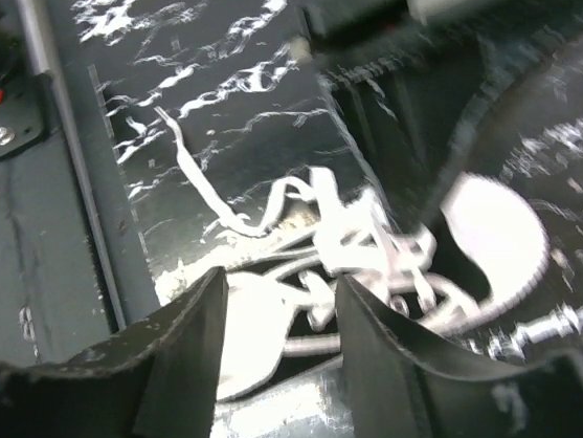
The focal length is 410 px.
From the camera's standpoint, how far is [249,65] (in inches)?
13.22

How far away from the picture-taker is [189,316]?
0.098 metres

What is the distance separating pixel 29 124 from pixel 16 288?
0.145m

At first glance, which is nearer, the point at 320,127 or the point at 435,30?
the point at 435,30

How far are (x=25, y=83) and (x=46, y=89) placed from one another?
0.81 inches

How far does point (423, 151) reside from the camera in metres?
0.160

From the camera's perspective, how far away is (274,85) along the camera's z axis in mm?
326

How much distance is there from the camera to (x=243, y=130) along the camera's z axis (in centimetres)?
32.1

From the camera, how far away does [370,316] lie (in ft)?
0.325

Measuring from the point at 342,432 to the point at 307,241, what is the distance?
0.122 meters

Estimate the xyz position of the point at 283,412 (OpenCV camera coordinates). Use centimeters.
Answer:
(-0.5, 12.5, 26.2)

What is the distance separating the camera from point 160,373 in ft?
0.231

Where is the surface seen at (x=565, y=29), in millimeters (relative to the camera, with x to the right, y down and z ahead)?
(72, -49, 109)

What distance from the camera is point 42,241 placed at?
32.8cm

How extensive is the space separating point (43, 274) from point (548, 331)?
361 millimetres

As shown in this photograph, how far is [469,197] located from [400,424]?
0.632 feet

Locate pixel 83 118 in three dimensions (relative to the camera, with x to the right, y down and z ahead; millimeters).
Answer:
(-185, -89, 359)

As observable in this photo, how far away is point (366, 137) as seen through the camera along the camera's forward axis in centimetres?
17.3

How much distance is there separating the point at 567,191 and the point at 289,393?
0.725 feet

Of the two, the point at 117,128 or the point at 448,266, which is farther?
the point at 117,128

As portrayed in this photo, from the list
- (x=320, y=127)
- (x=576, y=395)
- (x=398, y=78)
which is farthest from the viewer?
(x=320, y=127)

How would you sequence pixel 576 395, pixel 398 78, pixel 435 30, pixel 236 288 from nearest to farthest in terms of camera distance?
1. pixel 576 395
2. pixel 435 30
3. pixel 398 78
4. pixel 236 288

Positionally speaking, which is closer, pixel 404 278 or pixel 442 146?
pixel 442 146
